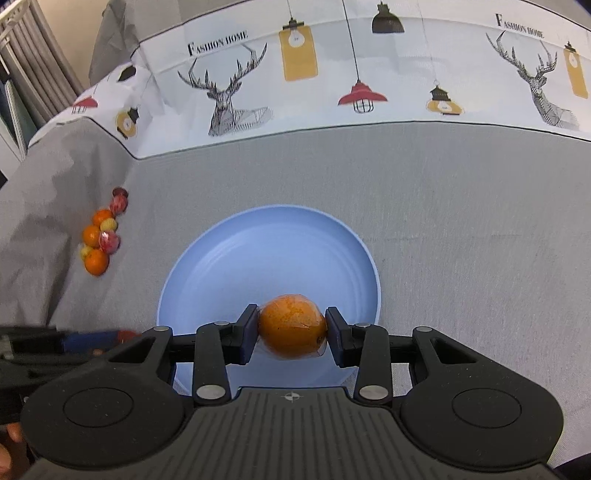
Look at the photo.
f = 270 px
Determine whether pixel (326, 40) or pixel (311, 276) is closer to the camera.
It looks like pixel (311, 276) is nearer.
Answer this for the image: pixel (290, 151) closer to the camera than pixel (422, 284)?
No
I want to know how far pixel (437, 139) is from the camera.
Close to 320 millimetres.
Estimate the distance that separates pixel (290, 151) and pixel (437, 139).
My estimate is 207 millimetres.
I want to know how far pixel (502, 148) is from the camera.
The depth is 286 millimetres.
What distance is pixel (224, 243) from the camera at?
Estimated at 284 millimetres.
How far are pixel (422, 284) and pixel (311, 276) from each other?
Roughly 100 millimetres.
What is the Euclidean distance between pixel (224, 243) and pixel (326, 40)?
It's about 392 millimetres.
